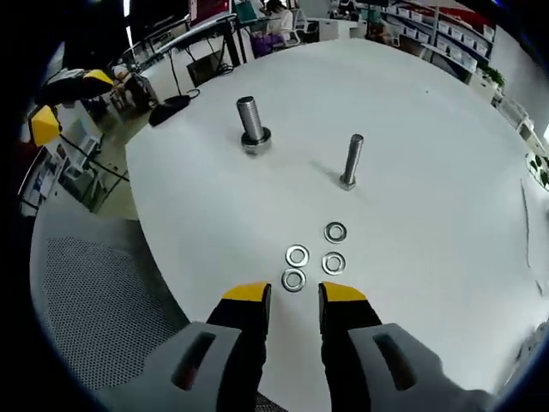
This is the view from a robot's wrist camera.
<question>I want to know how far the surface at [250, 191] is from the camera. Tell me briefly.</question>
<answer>Around 18.2 cm.</answer>
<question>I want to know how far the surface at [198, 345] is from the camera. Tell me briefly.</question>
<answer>Around 4.7 cm.</answer>
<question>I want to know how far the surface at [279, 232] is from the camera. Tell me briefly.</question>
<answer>Around 15.8 cm.</answer>
